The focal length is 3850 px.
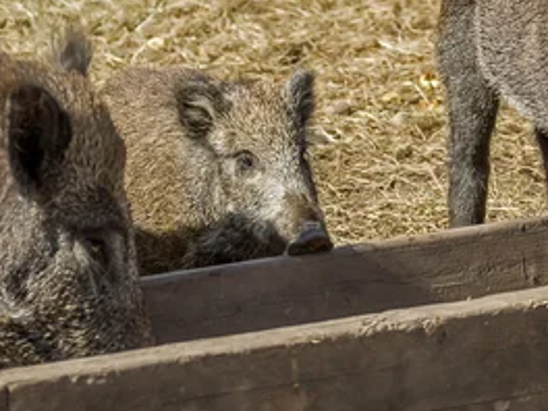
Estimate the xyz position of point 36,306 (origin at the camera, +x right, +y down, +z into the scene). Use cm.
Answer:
(-55, 24, 900)

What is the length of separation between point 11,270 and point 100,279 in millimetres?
209

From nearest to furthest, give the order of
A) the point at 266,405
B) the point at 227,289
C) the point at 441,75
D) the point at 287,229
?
1. the point at 266,405
2. the point at 227,289
3. the point at 287,229
4. the point at 441,75

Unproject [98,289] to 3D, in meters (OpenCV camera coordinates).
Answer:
(-0.41, 0.20, 9.02)

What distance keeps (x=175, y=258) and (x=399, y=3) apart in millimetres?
5272

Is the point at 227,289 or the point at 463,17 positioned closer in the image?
the point at 227,289

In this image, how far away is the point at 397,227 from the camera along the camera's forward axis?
13850 mm

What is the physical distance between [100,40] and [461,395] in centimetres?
808

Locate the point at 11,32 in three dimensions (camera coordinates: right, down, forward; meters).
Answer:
(-1.14, -0.75, 16.74)

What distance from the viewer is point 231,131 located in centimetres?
1231

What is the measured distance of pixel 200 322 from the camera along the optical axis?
9.79 metres

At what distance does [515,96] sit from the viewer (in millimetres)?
12864

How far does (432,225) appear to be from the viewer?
1394 centimetres

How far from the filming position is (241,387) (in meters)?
8.18

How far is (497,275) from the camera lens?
10.6 meters

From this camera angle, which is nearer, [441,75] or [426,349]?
[426,349]

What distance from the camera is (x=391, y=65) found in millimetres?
16338

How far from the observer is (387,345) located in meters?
8.44

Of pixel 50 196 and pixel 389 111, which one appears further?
pixel 389 111

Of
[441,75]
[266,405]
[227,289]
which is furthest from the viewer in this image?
[441,75]

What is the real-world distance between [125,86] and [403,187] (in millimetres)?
1750

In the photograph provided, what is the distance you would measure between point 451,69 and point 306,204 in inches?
80.9

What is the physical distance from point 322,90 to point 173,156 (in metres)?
3.51
